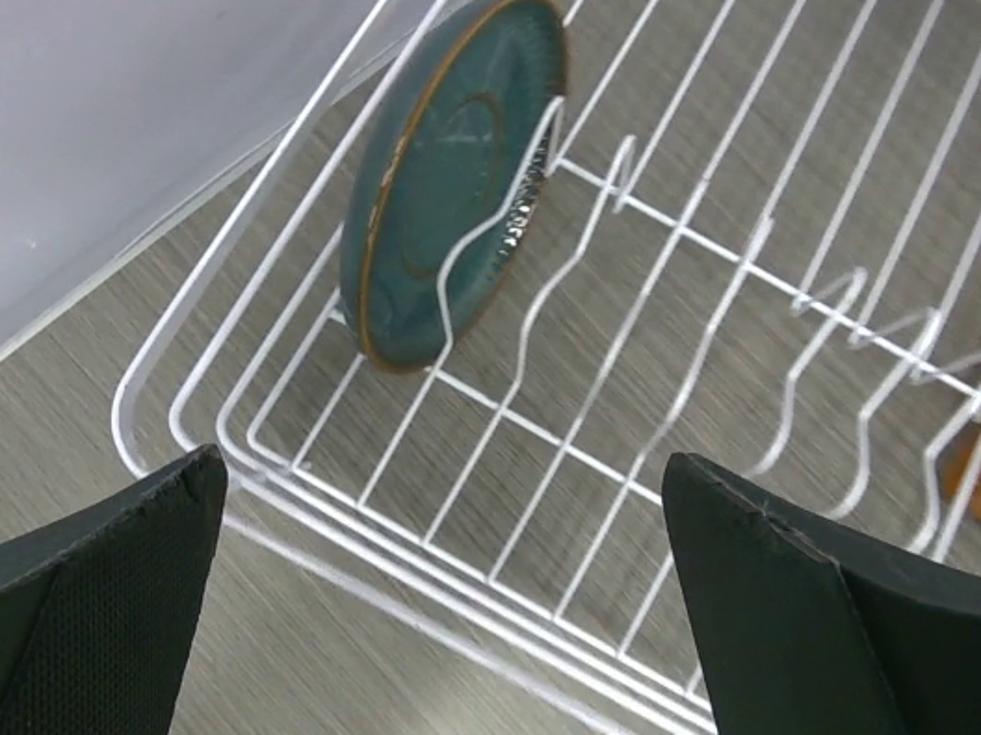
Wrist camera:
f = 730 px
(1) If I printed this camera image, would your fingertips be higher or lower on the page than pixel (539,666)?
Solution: higher
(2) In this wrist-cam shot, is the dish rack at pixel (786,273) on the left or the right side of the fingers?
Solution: right
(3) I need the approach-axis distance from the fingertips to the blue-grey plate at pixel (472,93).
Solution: 14.6 cm
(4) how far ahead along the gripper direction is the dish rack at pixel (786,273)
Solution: 17.4 cm
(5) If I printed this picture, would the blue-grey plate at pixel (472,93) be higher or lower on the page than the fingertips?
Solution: higher
